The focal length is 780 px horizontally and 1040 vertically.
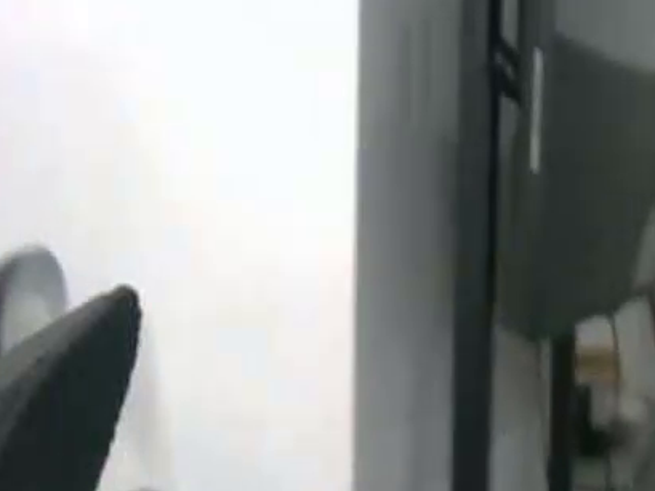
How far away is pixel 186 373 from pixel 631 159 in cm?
69.4

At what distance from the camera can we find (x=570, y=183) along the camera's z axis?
0.822 m

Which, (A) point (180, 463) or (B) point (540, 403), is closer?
(A) point (180, 463)

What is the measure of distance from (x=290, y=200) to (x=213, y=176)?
106 millimetres

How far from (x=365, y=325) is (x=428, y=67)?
0.255 m

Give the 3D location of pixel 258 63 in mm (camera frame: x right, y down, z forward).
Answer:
(-74, -150, 886)

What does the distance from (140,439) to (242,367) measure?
6.87 inches

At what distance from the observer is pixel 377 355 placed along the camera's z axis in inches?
34.36

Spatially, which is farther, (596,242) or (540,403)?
(540,403)

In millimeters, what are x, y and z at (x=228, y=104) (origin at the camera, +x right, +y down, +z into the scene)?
(-110, -118, 907)

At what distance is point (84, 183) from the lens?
1.016m

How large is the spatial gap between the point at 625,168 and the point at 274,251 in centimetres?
53.7

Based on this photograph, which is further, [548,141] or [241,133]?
[241,133]

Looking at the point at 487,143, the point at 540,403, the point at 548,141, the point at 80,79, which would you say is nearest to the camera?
the point at 548,141

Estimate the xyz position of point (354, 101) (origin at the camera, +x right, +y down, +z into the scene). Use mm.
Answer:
(30, -111, 826)

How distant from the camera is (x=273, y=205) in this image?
882 mm

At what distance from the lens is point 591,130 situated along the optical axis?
898 millimetres

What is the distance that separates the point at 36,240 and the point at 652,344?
2.140 meters

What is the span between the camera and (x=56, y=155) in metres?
1.038

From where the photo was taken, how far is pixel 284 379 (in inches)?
34.68

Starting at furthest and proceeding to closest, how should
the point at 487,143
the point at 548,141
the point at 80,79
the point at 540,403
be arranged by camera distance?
the point at 540,403 → the point at 80,79 → the point at 487,143 → the point at 548,141

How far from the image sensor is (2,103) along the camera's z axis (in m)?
1.083

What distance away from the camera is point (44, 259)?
2.816 ft
